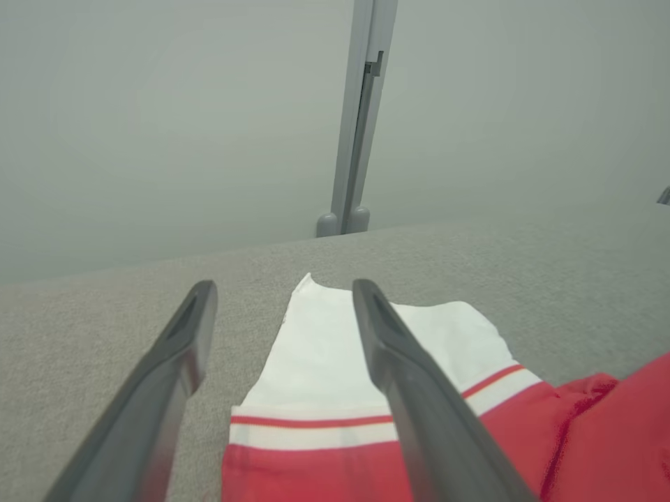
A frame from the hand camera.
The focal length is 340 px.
Of the grey post near 358,119 and the point at 410,424, nearest the camera position is the point at 410,424.
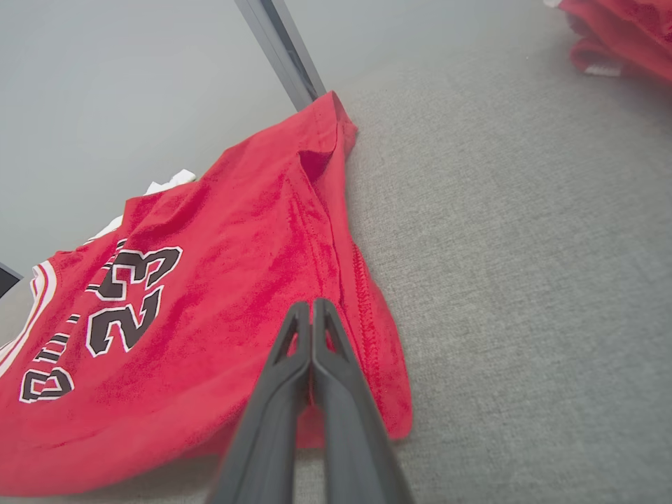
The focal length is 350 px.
Of the point at 113,154 and the point at 455,439, nearest the camera position is the point at 455,439.
